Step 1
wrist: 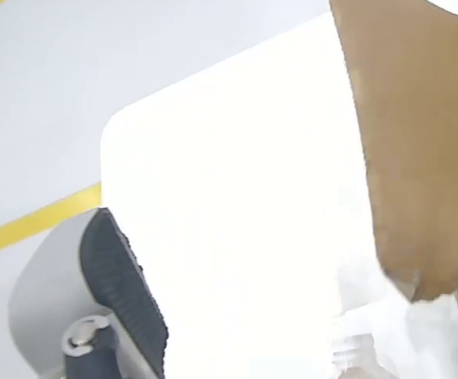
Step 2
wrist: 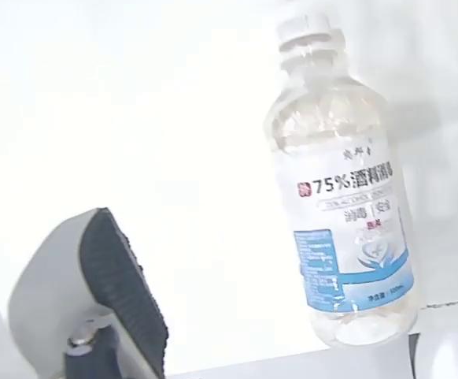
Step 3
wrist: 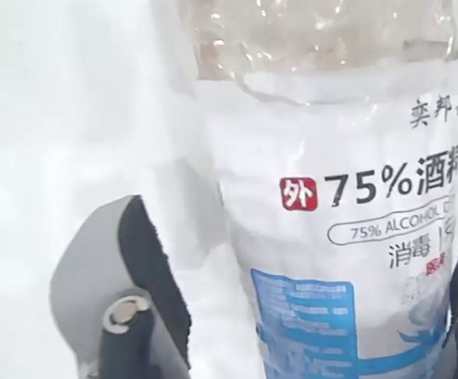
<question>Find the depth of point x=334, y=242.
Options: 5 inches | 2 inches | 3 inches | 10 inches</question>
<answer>3 inches</answer>
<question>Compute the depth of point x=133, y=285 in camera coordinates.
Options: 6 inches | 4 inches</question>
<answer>4 inches</answer>
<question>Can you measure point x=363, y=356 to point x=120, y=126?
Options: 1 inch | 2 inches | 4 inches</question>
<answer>4 inches</answer>
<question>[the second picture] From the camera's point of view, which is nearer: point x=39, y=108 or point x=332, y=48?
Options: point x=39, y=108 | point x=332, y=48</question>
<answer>point x=332, y=48</answer>
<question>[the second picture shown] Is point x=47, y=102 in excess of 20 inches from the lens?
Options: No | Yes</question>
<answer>No</answer>
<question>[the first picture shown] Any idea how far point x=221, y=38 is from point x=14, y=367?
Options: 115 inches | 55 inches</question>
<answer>55 inches</answer>
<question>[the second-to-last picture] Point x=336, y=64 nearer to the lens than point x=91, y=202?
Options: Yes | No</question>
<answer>Yes</answer>
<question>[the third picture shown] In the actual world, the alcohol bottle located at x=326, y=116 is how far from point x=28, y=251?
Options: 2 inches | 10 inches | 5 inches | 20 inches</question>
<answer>5 inches</answer>
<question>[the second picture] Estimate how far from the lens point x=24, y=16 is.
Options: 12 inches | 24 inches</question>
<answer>12 inches</answer>
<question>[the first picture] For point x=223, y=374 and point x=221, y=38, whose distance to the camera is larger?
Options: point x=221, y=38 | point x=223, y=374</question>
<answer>point x=221, y=38</answer>
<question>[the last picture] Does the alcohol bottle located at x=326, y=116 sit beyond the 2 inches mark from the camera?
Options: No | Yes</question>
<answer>Yes</answer>
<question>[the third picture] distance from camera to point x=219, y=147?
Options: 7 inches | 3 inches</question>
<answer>3 inches</answer>
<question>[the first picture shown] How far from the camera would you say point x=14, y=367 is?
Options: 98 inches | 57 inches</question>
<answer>57 inches</answer>
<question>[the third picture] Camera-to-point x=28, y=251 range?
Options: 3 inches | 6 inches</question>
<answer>6 inches</answer>
